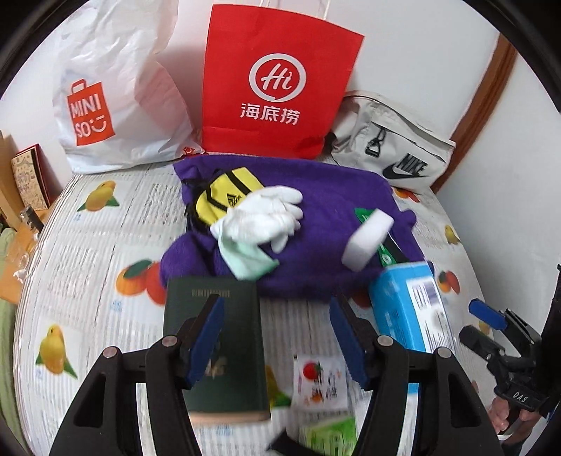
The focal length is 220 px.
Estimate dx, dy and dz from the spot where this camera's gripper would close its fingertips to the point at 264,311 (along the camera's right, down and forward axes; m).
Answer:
(-0.013, 0.039, 0.097)

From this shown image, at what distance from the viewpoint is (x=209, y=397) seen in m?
0.12

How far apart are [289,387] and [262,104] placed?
0.39 metres

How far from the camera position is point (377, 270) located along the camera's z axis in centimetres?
24.5

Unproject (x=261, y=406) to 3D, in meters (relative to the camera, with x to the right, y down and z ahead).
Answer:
(-0.011, 0.117, 0.123)

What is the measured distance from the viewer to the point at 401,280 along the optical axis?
21.7cm

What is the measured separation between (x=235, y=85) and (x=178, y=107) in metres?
0.10

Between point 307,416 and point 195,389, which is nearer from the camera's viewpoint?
point 195,389

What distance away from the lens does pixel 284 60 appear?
0.23m

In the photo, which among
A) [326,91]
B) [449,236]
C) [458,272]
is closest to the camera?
[326,91]

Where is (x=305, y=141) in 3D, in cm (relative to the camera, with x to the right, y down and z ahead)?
(5.2, -18.6, 35.6)

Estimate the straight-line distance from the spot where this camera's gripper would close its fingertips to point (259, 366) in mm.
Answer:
58

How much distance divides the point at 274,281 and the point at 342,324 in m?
0.12

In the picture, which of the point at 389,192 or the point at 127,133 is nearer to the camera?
the point at 127,133

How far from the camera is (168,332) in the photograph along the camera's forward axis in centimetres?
13.8

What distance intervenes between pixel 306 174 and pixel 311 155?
0.07 metres

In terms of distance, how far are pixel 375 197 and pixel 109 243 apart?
0.44 meters

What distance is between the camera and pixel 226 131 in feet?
1.08

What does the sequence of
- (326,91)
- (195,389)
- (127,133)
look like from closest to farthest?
1. (195,389)
2. (127,133)
3. (326,91)

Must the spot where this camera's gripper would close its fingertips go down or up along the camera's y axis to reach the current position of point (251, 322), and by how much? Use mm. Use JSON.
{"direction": "down", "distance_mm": 26}

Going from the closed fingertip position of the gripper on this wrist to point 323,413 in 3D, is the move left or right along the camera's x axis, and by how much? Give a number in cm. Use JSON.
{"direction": "right", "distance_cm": 5.0}

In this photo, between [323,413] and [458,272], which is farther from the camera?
[458,272]

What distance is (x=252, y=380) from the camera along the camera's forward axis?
13.3 cm

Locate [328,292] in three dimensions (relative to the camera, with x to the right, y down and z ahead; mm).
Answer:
(56, 54, 230)

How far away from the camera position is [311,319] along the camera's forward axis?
0.766 ft

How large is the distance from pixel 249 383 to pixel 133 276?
177mm

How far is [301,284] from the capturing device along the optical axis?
0.707 ft
